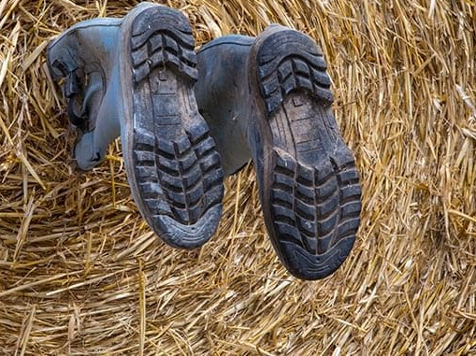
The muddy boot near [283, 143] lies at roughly 6.9 ft from the camera.
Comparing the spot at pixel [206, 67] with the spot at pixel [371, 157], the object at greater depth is the spot at pixel [371, 157].
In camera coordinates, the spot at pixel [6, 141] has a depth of 8.1 ft.
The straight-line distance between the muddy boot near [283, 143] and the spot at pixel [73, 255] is 1.8 ft.
